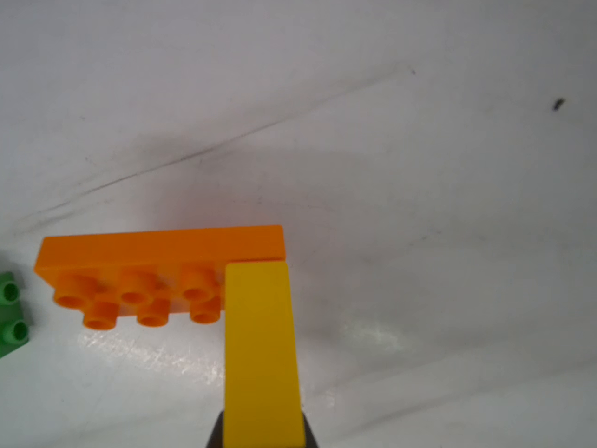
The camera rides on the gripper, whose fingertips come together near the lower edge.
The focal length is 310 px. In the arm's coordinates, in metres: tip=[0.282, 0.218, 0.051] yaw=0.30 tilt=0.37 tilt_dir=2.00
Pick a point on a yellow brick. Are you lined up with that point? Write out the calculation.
Yellow brick: at (262, 398)
Going straight down, the gripper lands at: (267, 371)
Gap right in the image ≈ 0.001 m
Gap up in the image ≈ 0.025 m, after correcting for the viewing angle (in raw pixels, the point is below the landing spot)
Image right, in the arm's axes = (cos(yaw), sin(yaw)) = (cos(0.30), sin(0.30)) = (0.955, 0.296)
Image up, in the arm's axes = (-sin(yaw), cos(yaw)) = (-0.296, 0.955)
Move = gap right × image right + gap up × image up = 0.001 × (0.955, 0.296) + 0.025 × (-0.296, 0.955) = (-0.006, 0.024) m
Goal = tip + move = (0.282, 0.218) + (-0.006, 0.024) = (0.276, 0.242) m
Length of the move = √((-0.006)² + 0.024²) = 0.025 m
Lined up (within 0.02 m)? 0.025 ≥ 0.02, so no
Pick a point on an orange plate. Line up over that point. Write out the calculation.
Orange plate: at (147, 274)
Going straight down, the gripper lands at: (267, 371)
Gap right in the image ≈ -0.032 m
Gap up in the image ≈ 0.045 m
Image right, in the arm's axes = (cos(yaw), sin(yaw)) = (cos(0.30), sin(0.30)) = (0.955, 0.296)
Image up, in the arm's axes = (-sin(yaw), cos(yaw)) = (-0.296, 0.955)
Move = gap right × image right + gap up × image up = -0.032 × (0.955, 0.296) + 0.045 × (-0.296, 0.955) = (-0.044, 0.034) m
Goal = tip + move = (0.282, 0.218) + (-0.044, 0.034) = (0.238, 0.252) m
Length of the move = √((-0.044)² + 0.034²) = 0.056 m
Already lined up (within 0.02 m)? 0.056 ≥ 0.02, so no
